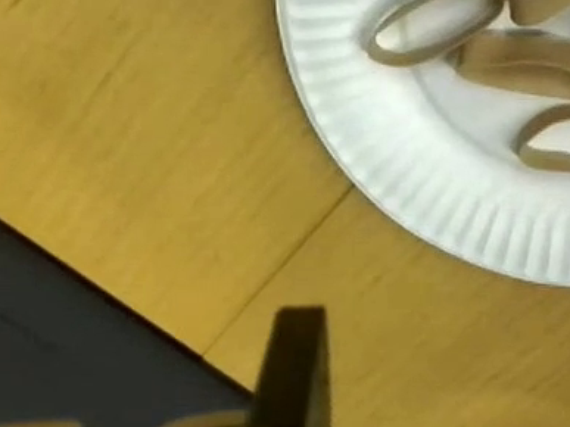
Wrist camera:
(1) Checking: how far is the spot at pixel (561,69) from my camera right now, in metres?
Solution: It's 0.394 metres away.
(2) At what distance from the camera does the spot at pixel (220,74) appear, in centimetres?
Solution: 44.9 centimetres, roughly.
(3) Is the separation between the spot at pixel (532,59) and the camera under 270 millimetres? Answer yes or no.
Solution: No.
